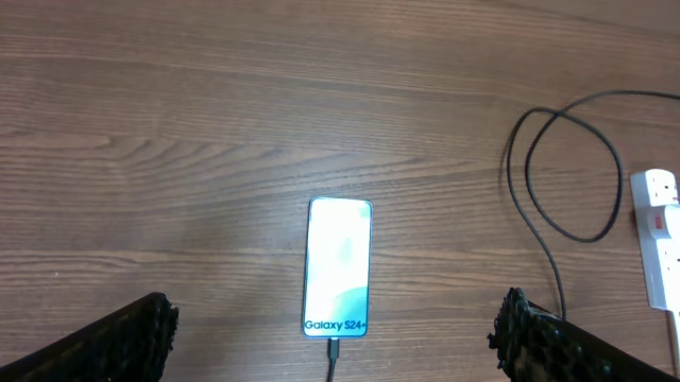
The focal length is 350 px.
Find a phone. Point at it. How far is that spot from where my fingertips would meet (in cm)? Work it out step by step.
Where the fingertips would meet: pixel (337, 313), depth: about 9.5 cm
Phone: pixel (341, 216), depth: about 41.3 cm
Ahead = object depth - fingertip depth = 41.3 - 9.5 = 31.8 cm
Right of the fingertips: about 0.2 cm
Down from the fingertips: about -0.4 cm
Distance = sqrt(ahead^2 + right^2 + down^2) = sqrt(31.8^2 + 0.2^2 + (-0.4)^2) = 31.8 cm
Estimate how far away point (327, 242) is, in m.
0.406
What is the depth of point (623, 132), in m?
0.548
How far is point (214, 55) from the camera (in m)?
0.414
